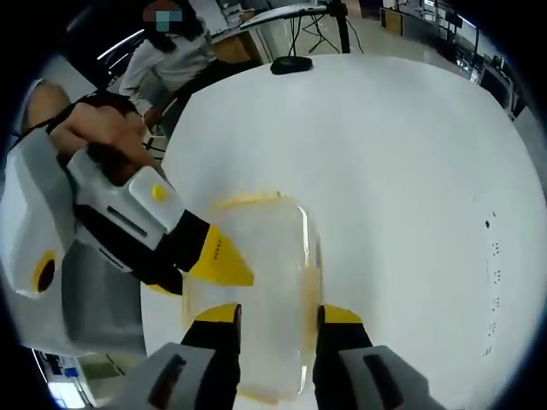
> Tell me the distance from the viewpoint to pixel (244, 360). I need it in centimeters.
Roughly 17.0 cm from the viewpoint.
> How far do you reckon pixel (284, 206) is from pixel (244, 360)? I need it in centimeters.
Around 20.5 cm.
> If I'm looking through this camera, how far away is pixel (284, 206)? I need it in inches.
About 8.6 in from the camera.
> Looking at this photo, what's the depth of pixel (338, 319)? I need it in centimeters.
7.9 cm from the camera.
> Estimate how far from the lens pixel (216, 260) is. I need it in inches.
Depth: 3.4 in.
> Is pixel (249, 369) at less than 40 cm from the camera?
Yes.
